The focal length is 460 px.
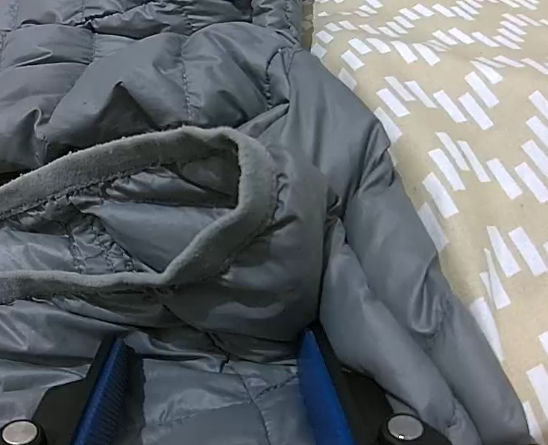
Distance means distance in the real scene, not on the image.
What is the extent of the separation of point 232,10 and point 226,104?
8.0 centimetres

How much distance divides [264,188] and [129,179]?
0.131 feet

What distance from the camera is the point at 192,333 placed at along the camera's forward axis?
0.12 m

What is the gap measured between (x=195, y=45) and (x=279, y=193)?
0.07m

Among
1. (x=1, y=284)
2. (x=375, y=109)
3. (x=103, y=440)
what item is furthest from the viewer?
(x=375, y=109)

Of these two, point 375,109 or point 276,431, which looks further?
point 375,109

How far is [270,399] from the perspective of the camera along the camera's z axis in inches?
4.24

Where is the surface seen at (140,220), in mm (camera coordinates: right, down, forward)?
(-34, -1, 114)

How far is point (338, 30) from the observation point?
0.20 m

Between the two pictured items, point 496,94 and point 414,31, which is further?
point 414,31

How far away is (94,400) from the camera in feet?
0.28

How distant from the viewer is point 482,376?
0.09 metres

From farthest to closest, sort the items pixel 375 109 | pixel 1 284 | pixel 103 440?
pixel 375 109
pixel 1 284
pixel 103 440

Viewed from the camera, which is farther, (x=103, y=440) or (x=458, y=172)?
(x=458, y=172)

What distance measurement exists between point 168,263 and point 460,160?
0.303ft

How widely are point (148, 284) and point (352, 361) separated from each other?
0.167 ft

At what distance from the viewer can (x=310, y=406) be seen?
3.99 inches

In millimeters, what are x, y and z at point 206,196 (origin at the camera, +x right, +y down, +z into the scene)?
(-17, -7, 115)

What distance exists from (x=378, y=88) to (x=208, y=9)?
85mm

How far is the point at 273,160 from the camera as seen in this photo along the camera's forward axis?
10.7 centimetres

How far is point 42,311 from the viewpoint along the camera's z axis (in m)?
0.11

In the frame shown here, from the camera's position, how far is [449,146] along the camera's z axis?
13.8 cm

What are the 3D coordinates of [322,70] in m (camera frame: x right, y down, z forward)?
(0.016, -0.048, 0.139)
